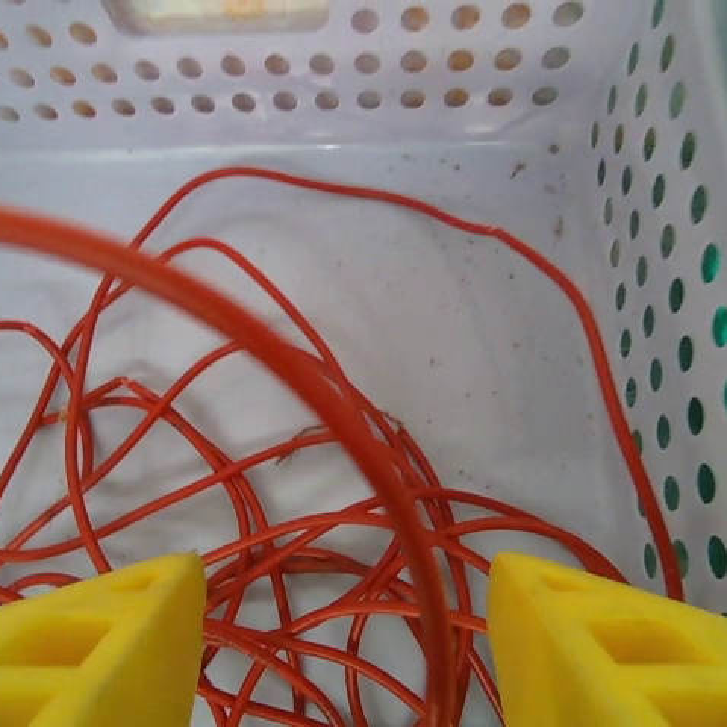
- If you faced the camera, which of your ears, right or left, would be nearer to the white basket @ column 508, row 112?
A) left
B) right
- A) left
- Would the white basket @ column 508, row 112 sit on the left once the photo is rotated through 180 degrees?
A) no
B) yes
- B) yes
